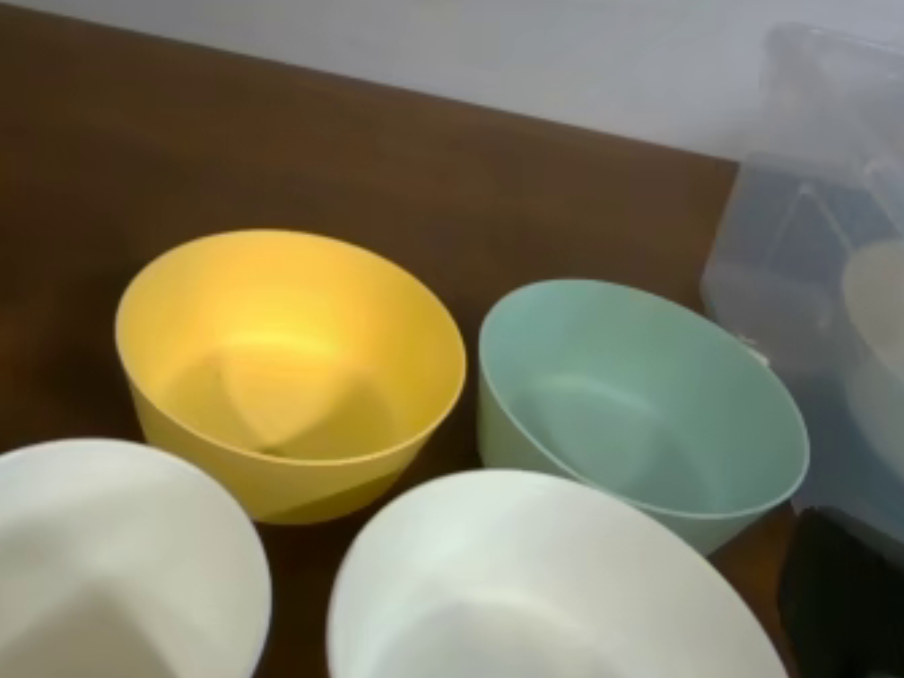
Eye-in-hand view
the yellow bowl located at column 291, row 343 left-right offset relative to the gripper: 3.4cm to the left.
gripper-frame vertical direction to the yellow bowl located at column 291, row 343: Down.
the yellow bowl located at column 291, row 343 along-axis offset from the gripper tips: 23.5cm.
